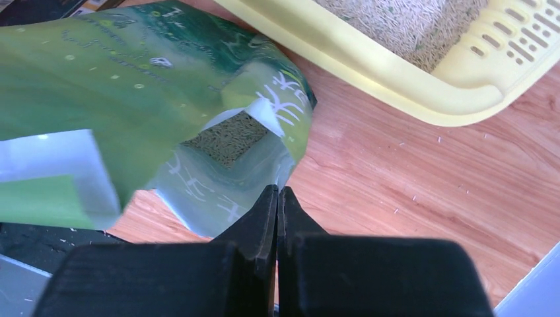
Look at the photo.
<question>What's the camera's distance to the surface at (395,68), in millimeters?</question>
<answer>226 mm</answer>
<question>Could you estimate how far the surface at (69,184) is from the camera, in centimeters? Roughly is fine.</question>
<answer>8 cm</answer>
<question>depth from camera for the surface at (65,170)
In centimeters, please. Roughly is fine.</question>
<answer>8 cm</answer>
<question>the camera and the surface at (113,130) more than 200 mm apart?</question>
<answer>no</answer>
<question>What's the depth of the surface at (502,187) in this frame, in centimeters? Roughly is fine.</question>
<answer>38 cm</answer>
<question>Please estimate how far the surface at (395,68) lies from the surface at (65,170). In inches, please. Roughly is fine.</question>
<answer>9 in</answer>
